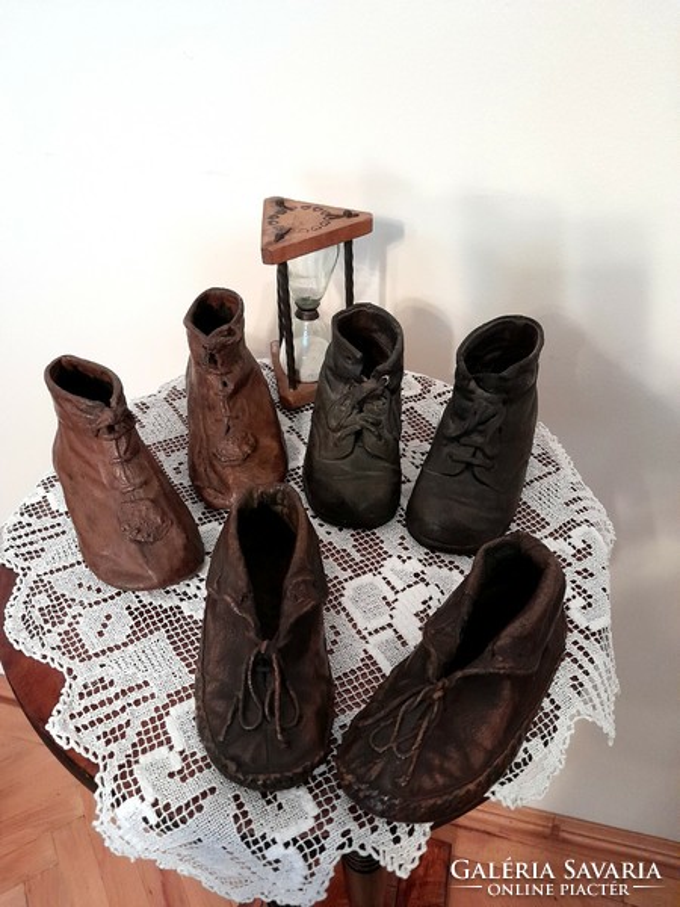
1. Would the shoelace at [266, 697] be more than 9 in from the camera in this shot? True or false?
True
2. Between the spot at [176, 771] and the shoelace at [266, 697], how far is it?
2 in
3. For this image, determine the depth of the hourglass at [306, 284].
28 in
